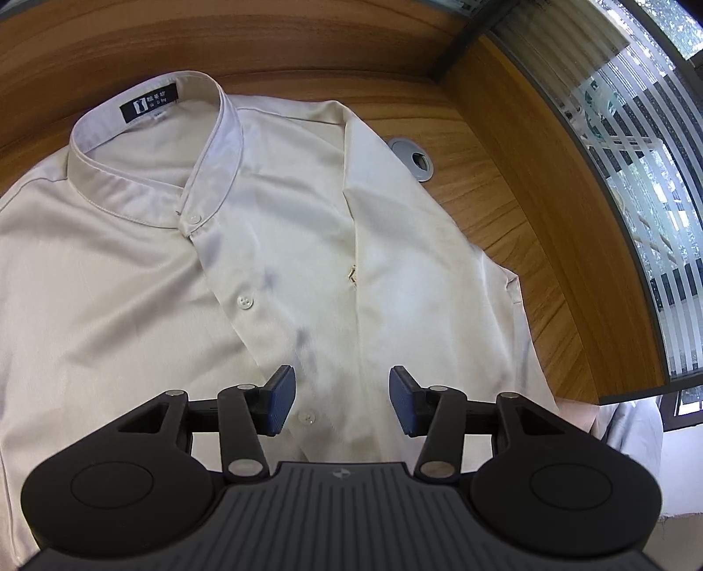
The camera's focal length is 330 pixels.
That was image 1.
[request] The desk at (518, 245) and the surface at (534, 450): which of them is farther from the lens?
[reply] the desk at (518, 245)
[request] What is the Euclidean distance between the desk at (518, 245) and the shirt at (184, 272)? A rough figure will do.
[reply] 0.39 metres
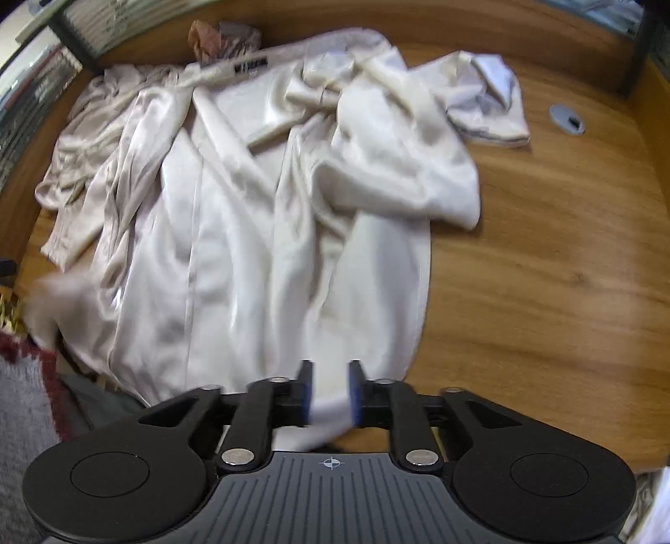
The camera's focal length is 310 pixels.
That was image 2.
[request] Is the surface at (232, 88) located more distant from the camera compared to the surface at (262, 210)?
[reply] yes
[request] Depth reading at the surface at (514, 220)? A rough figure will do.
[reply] 0.28 metres
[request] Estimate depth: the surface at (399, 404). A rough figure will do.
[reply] 0.08 metres
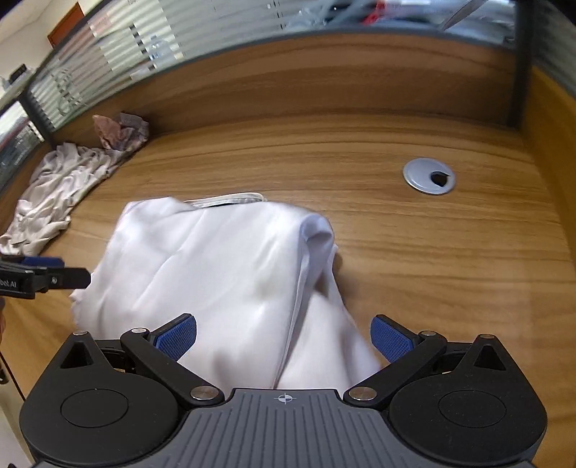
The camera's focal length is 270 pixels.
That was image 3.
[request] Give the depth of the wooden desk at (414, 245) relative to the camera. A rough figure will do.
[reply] 0.22 metres
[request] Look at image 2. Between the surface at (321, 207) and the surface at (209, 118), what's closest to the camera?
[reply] the surface at (321, 207)
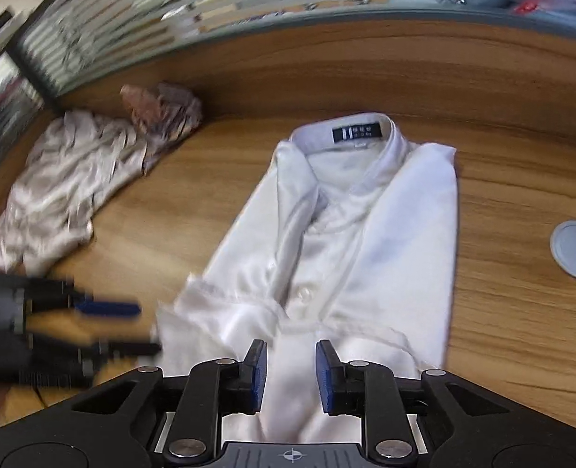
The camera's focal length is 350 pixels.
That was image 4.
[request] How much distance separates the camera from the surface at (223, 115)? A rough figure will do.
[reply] 0.55 metres
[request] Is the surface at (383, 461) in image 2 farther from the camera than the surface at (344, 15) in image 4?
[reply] no
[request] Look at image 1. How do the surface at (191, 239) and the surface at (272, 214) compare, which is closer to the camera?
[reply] the surface at (191, 239)
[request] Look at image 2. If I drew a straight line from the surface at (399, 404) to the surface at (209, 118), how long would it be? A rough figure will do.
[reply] 0.44 metres
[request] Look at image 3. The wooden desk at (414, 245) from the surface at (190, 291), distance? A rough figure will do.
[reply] 0.19 metres
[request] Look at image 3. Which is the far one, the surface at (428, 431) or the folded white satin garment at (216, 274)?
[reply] the folded white satin garment at (216, 274)
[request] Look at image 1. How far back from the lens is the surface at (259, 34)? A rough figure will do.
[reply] 0.24 metres
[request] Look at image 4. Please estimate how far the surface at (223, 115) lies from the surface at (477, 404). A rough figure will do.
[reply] 0.56 metres
